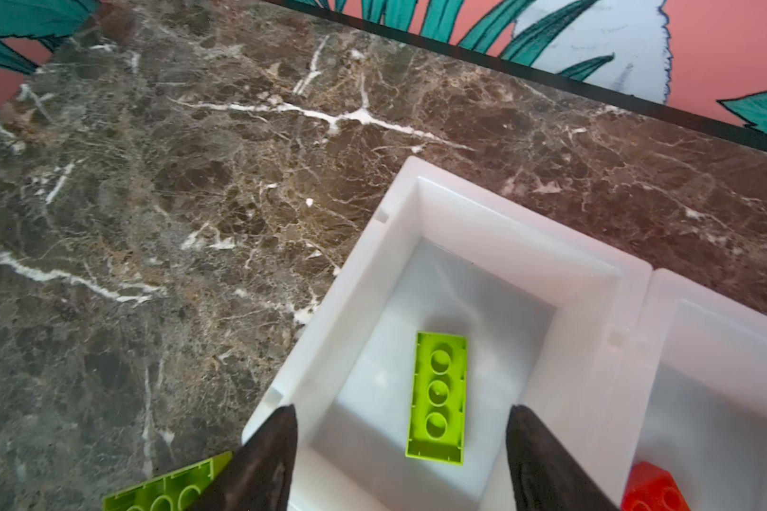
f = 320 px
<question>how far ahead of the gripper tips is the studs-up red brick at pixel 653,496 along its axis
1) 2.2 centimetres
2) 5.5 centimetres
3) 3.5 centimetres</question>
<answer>1</answer>
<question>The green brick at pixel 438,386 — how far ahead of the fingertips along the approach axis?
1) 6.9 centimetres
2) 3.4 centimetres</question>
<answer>1</answer>
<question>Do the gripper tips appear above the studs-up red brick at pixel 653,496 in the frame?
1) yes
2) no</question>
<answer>1</answer>
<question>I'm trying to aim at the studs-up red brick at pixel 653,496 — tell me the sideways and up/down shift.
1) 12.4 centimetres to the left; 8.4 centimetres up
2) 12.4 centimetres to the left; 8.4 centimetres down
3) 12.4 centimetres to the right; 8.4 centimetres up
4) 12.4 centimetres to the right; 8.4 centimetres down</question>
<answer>4</answer>
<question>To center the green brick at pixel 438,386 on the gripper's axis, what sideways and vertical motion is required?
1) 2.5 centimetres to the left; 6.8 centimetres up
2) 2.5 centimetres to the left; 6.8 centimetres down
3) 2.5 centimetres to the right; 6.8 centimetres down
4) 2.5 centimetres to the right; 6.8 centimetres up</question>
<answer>3</answer>
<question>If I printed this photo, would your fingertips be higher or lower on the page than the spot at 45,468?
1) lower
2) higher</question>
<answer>2</answer>
